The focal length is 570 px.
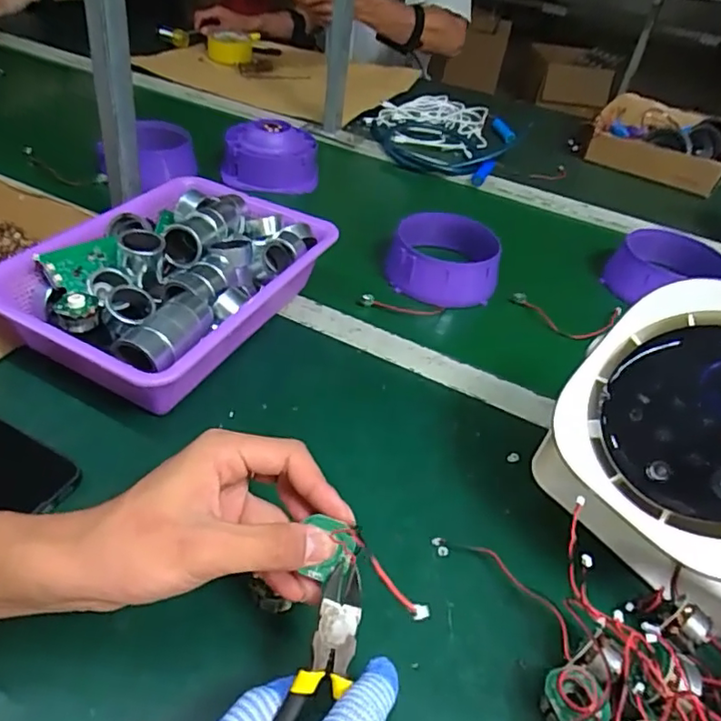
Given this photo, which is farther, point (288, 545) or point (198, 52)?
point (198, 52)

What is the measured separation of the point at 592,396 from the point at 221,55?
37.56 inches

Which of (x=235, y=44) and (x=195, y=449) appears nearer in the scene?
(x=195, y=449)

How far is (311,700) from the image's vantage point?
0.268m

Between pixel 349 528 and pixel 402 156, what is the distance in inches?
27.23

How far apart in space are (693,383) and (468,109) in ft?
2.595

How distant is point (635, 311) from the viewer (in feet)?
1.176

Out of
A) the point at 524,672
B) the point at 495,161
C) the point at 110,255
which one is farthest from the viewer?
the point at 495,161

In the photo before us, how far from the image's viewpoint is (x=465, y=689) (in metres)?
0.334

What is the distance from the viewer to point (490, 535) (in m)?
0.411

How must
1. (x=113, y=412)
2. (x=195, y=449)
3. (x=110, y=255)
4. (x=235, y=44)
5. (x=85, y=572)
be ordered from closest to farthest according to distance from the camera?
(x=85, y=572), (x=195, y=449), (x=113, y=412), (x=110, y=255), (x=235, y=44)

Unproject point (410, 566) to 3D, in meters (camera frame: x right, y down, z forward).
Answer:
(0.032, 0.135, 0.386)

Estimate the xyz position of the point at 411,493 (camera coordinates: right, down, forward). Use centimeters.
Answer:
(3.7, 9.9, 43.6)

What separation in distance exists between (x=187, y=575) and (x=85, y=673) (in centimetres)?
10.6

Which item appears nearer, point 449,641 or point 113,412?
point 449,641

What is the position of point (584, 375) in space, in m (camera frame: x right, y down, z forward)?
(0.137, 0.008, 0.362)

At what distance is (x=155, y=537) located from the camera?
0.875ft

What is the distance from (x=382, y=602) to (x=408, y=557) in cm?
4.0

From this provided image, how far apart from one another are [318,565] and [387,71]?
3.282 feet

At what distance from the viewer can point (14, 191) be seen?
546mm

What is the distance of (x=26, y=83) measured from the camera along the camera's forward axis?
111.4cm

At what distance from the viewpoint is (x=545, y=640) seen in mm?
361

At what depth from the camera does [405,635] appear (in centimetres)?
34.9
